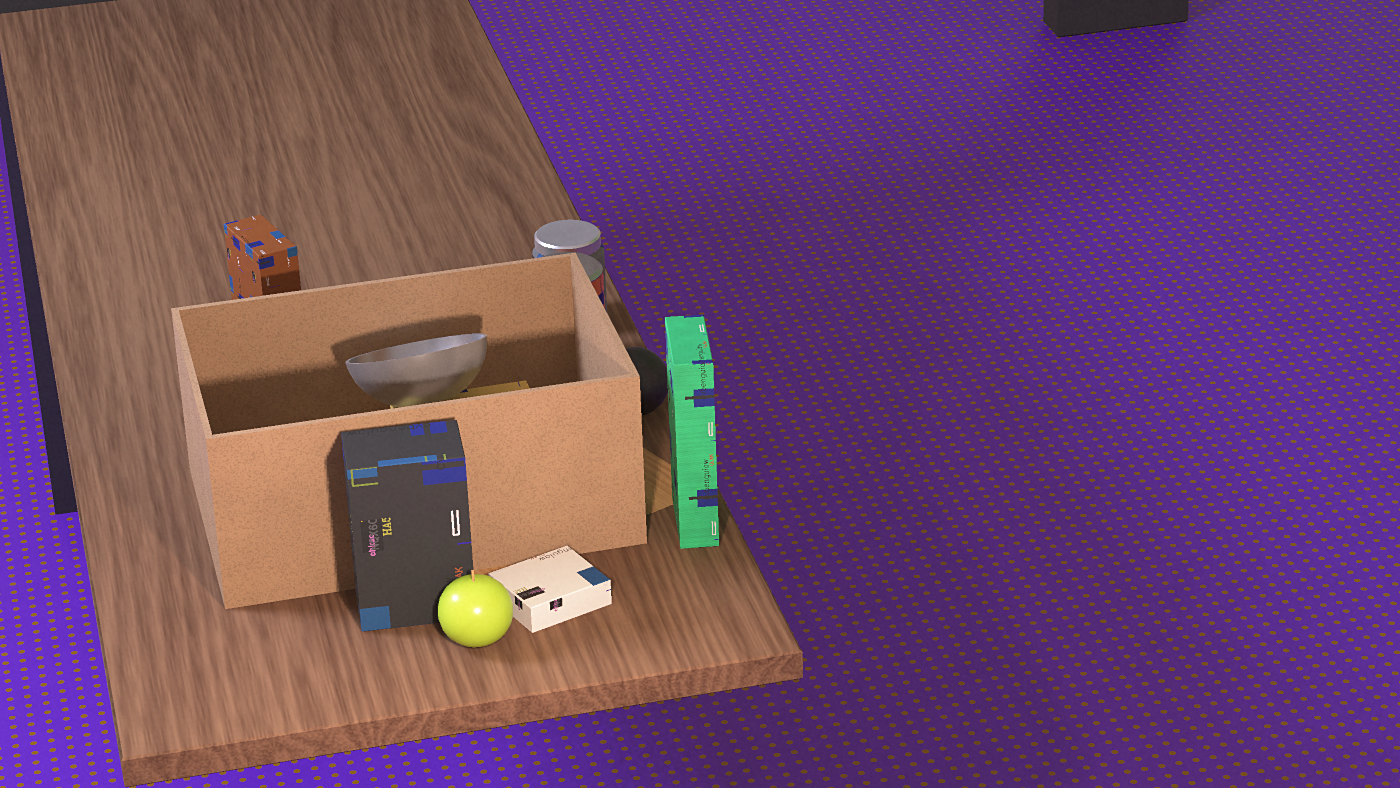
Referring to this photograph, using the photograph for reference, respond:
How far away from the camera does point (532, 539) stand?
119.28 inches

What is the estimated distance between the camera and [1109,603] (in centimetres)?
430.8

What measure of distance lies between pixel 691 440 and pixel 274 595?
390 millimetres

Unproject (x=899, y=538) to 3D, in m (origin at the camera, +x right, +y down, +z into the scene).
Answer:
(0.261, 0.189, 4.466)

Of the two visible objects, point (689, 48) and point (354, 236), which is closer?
point (354, 236)

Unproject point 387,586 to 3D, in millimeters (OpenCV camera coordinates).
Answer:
(-268, 165, 2926)

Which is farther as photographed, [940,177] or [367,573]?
[940,177]

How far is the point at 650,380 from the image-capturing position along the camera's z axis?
127.39 inches

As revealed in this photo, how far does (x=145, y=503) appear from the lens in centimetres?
315.4

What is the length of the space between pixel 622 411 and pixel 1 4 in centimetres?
157.2

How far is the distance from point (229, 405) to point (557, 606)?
434 millimetres

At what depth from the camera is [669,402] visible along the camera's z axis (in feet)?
10.056

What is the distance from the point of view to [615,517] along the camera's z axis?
9.976 ft

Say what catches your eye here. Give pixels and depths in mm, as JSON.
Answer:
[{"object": "box", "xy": [692, 431], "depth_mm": 2995}]

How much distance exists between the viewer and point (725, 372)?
16.050 feet

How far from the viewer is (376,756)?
13.307ft

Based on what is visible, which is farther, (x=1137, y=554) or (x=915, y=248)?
(x=915, y=248)

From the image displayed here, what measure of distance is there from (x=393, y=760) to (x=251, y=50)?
0.872m
